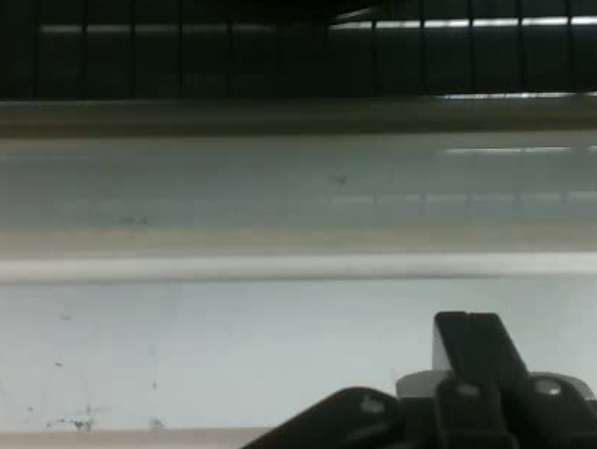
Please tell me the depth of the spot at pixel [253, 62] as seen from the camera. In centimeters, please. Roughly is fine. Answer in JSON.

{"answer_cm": 45}

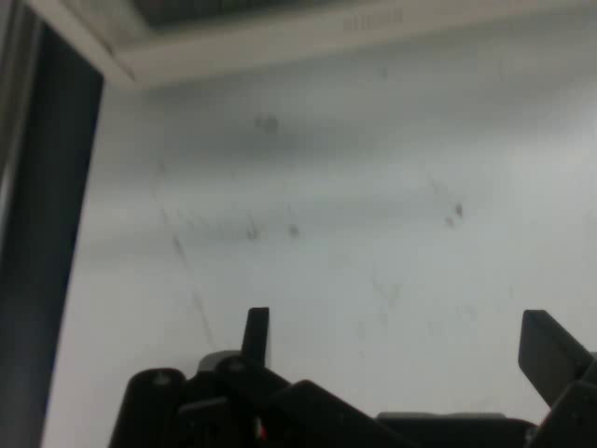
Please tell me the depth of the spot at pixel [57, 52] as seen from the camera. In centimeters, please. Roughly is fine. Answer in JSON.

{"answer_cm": 47}

